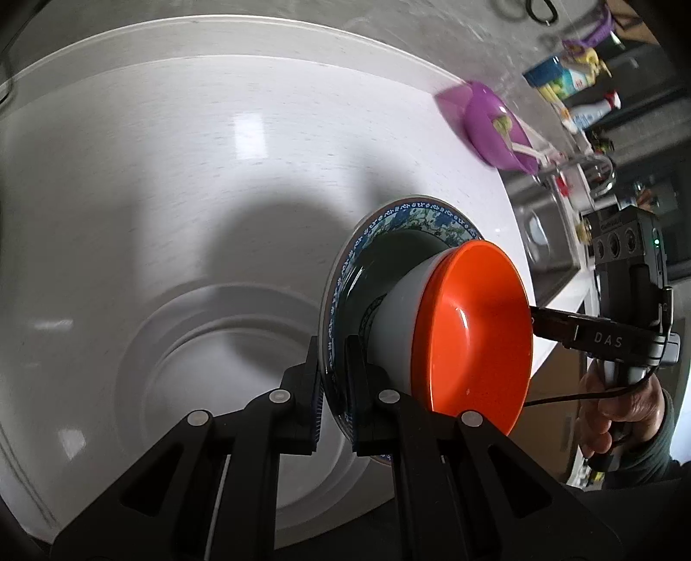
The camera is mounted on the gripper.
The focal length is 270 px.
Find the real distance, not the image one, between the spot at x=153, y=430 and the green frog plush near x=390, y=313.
There isn't a green frog plush in this view.
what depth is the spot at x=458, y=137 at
Approx. 45.5 cm
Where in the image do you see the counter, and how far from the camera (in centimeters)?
x=173, y=172, 21.3 cm
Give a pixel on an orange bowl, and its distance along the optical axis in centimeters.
x=475, y=337, 16.6 cm
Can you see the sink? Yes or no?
Yes
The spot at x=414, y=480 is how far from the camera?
Approx. 4.6 cm
